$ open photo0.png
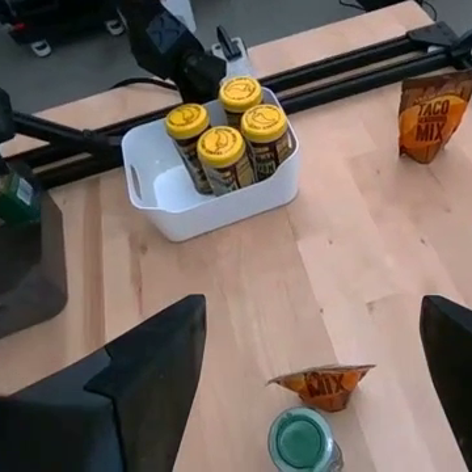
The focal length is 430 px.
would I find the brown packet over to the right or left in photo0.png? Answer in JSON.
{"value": "right"}

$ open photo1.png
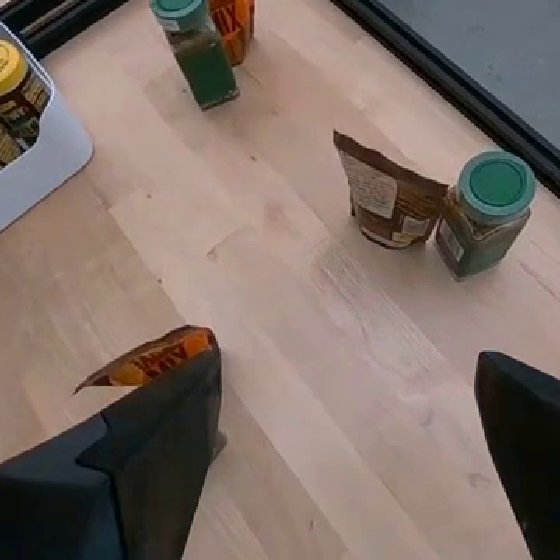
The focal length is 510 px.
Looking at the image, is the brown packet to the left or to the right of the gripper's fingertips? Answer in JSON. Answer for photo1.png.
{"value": "right"}

